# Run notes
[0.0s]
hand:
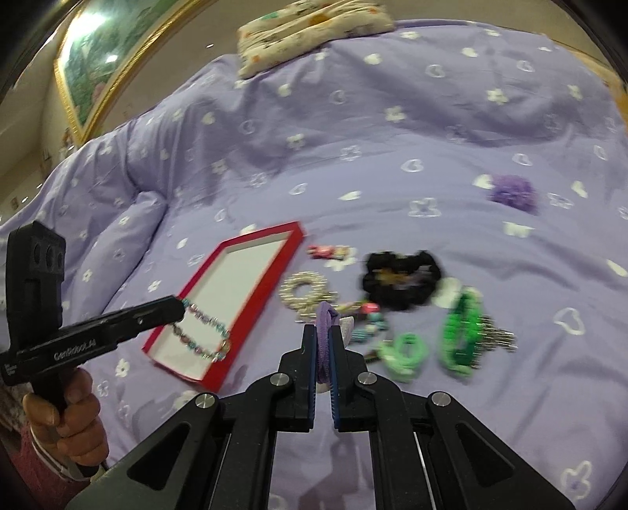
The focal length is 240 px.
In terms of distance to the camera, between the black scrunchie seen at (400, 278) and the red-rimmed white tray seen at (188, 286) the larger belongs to the red-rimmed white tray.
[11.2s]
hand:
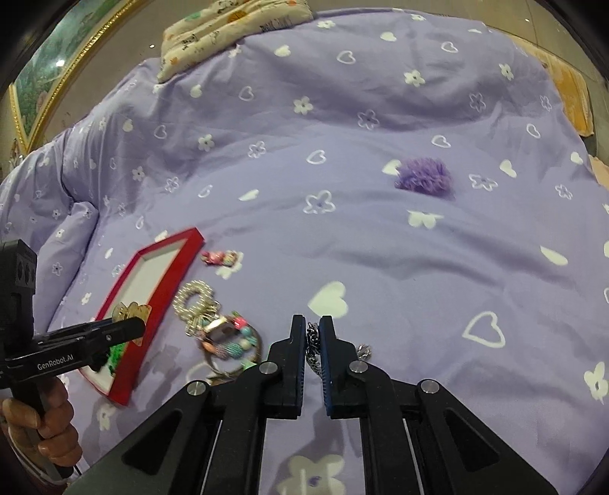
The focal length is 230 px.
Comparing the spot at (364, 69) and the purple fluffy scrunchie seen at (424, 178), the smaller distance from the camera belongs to the purple fluffy scrunchie seen at (424, 178).
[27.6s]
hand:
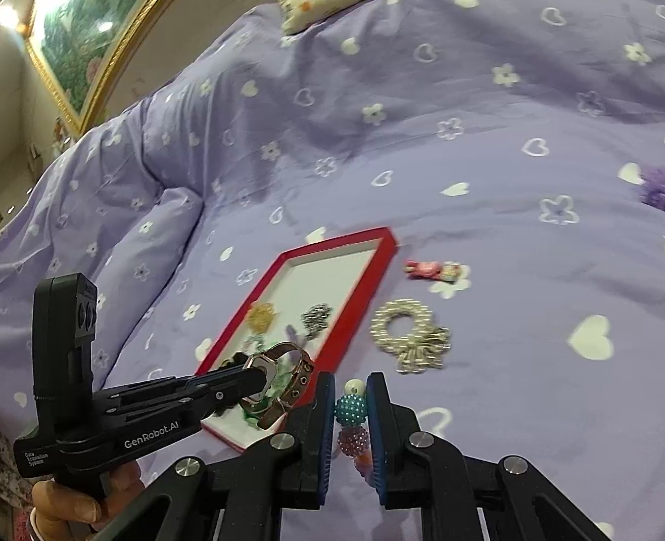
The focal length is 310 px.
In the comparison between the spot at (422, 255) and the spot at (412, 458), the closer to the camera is the spot at (412, 458).
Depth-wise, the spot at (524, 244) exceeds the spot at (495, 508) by 206 mm.
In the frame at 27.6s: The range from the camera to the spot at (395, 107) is 495 mm.
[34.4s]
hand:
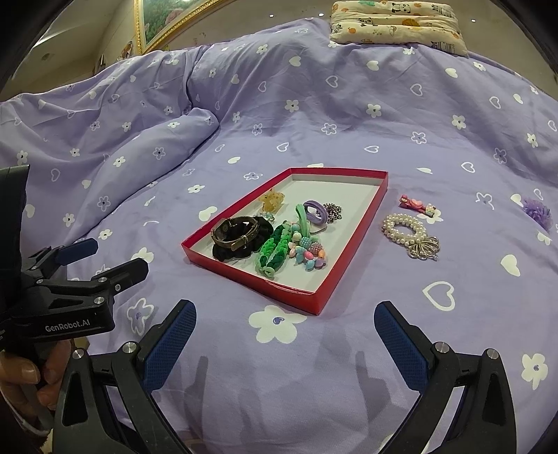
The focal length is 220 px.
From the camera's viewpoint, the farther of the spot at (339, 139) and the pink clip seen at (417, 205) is the spot at (339, 139).
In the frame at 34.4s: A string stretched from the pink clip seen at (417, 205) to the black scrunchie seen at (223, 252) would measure 283 mm.
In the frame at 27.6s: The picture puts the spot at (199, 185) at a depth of 838 mm.
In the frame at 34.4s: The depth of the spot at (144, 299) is 186 mm.
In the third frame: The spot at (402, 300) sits 293 mm from the camera.
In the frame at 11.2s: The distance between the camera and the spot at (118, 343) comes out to 136 mm.
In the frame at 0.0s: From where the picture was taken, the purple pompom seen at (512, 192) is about 245 mm away.
